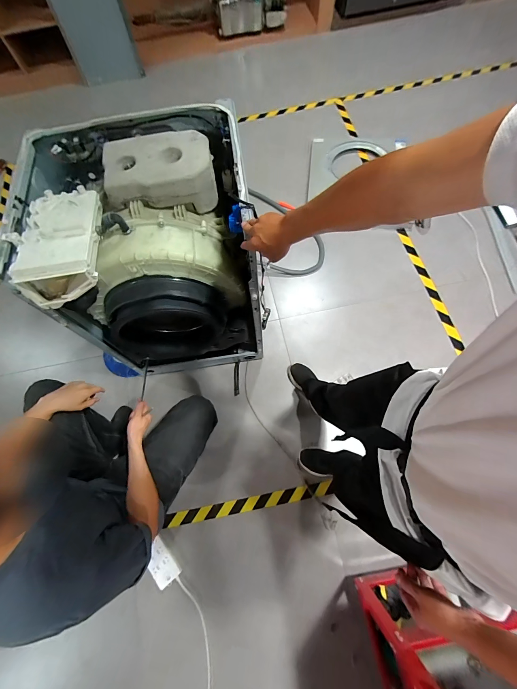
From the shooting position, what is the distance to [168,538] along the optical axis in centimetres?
104.5

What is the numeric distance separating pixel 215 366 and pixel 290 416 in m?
0.415

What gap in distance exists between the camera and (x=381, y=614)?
745 mm

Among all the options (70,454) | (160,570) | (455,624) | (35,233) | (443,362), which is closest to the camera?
(455,624)

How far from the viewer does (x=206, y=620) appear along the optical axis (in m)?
0.959

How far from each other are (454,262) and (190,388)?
4.534 feet

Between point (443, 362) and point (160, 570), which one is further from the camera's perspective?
point (443, 362)

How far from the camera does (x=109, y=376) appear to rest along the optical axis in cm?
126.8

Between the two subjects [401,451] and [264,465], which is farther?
[264,465]

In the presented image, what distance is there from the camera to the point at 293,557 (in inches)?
41.84

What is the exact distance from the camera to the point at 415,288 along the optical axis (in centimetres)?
140.0

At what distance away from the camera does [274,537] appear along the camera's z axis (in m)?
1.084

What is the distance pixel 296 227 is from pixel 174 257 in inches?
14.93

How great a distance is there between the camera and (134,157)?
70.9 centimetres

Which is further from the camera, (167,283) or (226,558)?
(226,558)

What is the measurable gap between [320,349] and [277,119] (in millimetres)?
1643

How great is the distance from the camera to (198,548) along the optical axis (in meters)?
1.051

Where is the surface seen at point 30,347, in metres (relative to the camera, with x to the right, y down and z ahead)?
(-1.298, 0.020, 1.515)

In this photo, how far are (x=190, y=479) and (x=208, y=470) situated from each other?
83mm

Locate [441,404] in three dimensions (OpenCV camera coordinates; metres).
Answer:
(0.212, 0.071, 0.328)

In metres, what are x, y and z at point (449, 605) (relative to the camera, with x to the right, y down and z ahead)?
(0.280, 0.384, 0.406)

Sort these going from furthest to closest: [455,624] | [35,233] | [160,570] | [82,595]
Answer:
1. [160,570]
2. [35,233]
3. [82,595]
4. [455,624]

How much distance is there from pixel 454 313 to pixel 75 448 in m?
1.662
